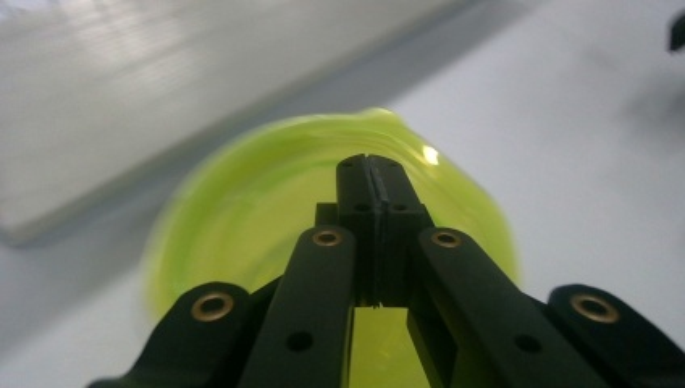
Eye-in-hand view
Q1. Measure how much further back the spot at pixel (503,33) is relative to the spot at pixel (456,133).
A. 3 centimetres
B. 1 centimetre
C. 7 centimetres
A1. C

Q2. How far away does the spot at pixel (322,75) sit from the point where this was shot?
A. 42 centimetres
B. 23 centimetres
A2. B

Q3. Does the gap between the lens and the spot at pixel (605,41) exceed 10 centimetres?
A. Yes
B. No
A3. A

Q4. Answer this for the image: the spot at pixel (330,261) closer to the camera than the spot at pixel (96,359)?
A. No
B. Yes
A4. B

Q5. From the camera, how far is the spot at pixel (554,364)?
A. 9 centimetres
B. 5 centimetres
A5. B

